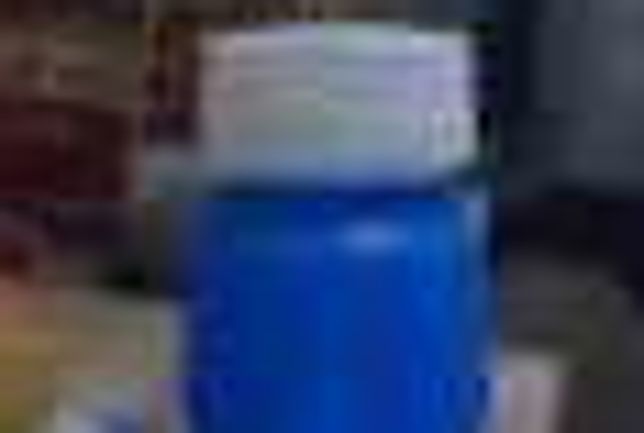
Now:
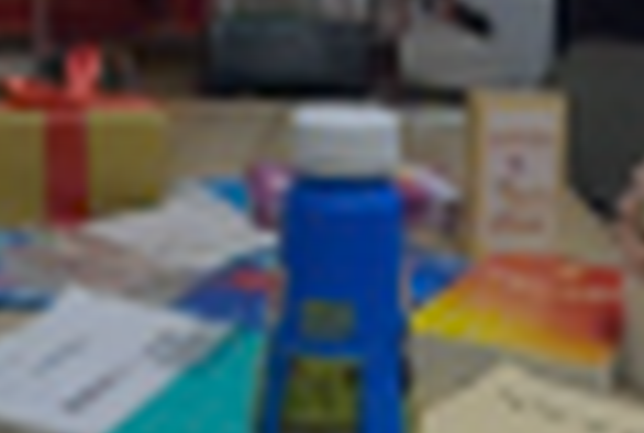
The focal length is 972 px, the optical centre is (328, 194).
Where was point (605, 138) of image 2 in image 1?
hidden
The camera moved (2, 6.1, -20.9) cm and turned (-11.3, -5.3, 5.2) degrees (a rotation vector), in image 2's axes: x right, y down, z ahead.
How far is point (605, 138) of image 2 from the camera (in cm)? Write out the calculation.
Match in image 1: hidden, so can't triangulate
Depth ≈ 311.1 cm
